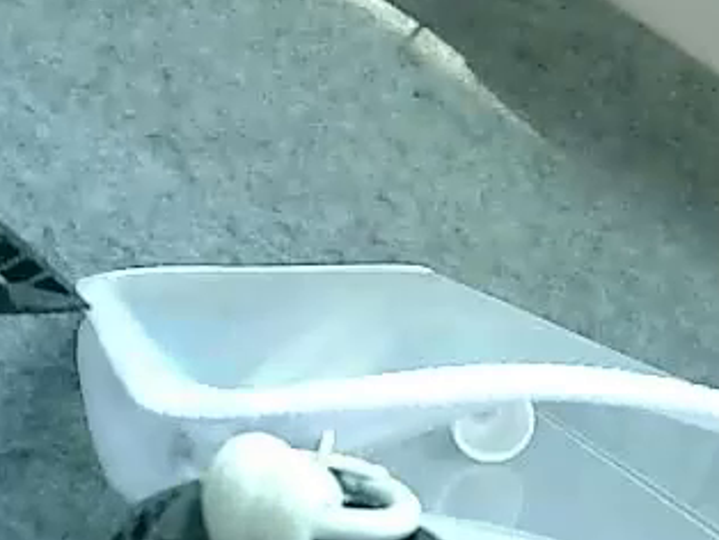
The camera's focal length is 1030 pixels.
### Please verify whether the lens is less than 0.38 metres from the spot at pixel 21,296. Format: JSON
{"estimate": true}

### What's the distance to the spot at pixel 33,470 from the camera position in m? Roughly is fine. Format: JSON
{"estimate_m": 0.30}

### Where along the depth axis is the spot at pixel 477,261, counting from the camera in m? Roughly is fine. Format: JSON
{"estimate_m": 0.40}

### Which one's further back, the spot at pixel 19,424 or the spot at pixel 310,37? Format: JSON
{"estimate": "spot at pixel 310,37"}

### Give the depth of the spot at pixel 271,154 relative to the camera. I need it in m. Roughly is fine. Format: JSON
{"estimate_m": 0.40}

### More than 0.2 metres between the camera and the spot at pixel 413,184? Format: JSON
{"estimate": true}

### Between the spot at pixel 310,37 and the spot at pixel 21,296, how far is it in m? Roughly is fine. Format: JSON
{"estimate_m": 0.29}

